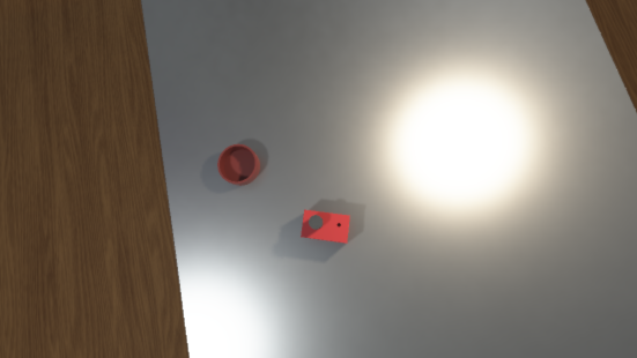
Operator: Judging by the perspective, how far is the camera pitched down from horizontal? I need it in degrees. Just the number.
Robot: 81
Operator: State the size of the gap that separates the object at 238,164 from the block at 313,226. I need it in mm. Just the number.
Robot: 118
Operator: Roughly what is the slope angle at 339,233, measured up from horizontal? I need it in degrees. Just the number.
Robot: 0
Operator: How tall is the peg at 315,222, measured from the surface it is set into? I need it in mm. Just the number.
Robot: 24
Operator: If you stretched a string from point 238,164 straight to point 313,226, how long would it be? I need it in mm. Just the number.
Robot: 210
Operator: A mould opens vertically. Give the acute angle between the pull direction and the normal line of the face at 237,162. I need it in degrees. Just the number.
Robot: 0
